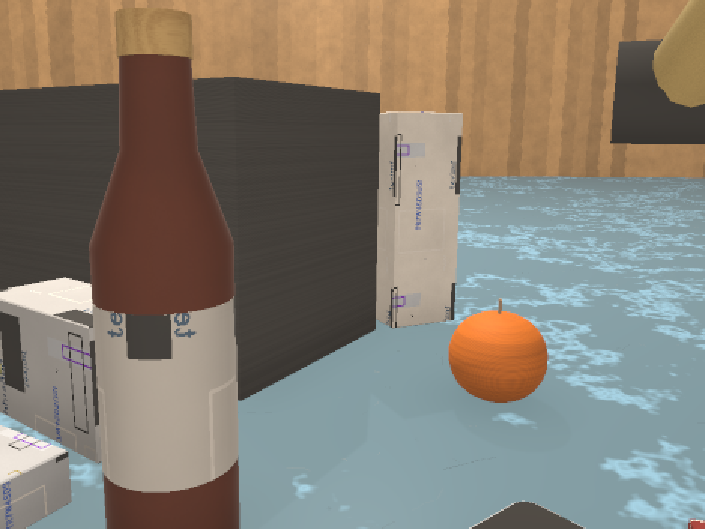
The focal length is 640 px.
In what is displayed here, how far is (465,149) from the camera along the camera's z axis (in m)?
2.847

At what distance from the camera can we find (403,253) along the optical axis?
61.2 centimetres

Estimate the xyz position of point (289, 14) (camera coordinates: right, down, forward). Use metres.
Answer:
(-0.272, -1.076, 2.727)

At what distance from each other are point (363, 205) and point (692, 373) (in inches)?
11.64

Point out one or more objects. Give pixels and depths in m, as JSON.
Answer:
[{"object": "box", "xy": [418, 217], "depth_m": 0.612}, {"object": "bottle", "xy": [164, 320], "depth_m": 0.247}]

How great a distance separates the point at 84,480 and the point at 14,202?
0.307 meters

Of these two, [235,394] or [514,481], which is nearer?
[235,394]

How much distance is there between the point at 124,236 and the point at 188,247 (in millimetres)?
25

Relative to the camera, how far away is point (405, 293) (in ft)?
2.039

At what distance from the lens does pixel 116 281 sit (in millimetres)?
245

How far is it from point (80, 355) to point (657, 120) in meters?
0.447

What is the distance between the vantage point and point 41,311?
0.369m

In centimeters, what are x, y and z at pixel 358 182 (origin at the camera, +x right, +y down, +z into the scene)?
(0.5, -7.1, 55.8)

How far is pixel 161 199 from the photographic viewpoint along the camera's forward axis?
245 mm

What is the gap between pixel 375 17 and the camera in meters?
2.733

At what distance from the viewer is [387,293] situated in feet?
2.056
